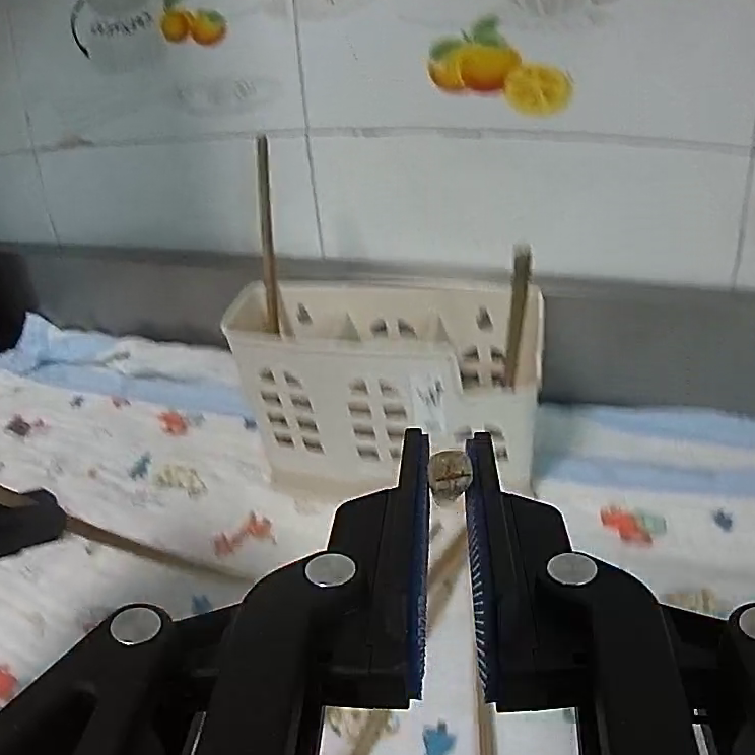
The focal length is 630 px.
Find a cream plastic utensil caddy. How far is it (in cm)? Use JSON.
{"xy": [364, 365], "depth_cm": 35.8}
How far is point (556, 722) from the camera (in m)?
0.275
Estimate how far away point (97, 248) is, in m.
0.575
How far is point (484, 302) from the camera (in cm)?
40.1
